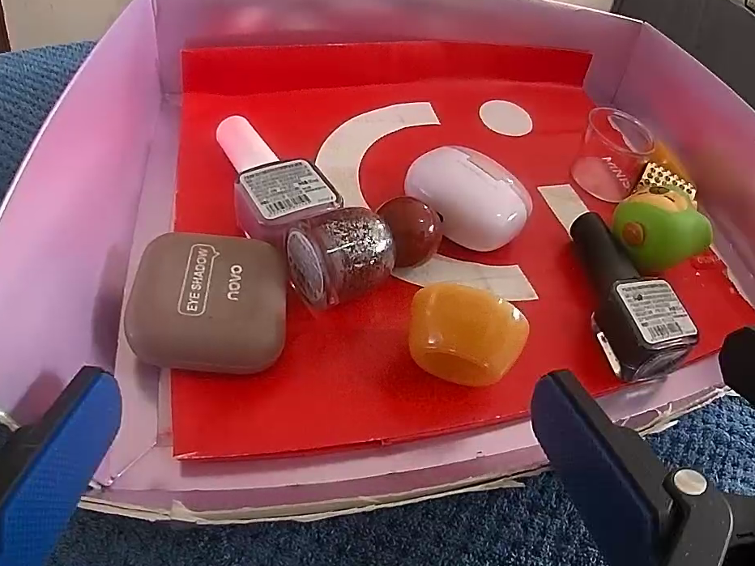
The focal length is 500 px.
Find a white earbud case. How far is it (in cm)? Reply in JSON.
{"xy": [470, 197], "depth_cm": 18.7}
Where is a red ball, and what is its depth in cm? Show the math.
Location: (411, 231)
Edge pixels: (402, 196), (425, 262)
Span in pixels = sqrt((425 - 402)**2 + (262 - 196)**2) = 70 px
Real span ~ 2.5 cm
Distance from the camera = focal length * real span / span in pixels = 500 * 2.5 / 70 = 17.9 cm
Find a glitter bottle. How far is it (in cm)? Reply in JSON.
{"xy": [344, 253], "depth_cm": 16.0}
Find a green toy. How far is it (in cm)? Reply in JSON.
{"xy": [662, 227], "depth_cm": 17.0}
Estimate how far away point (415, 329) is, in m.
0.139
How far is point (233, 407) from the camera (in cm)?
14.0
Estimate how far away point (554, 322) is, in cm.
17.4
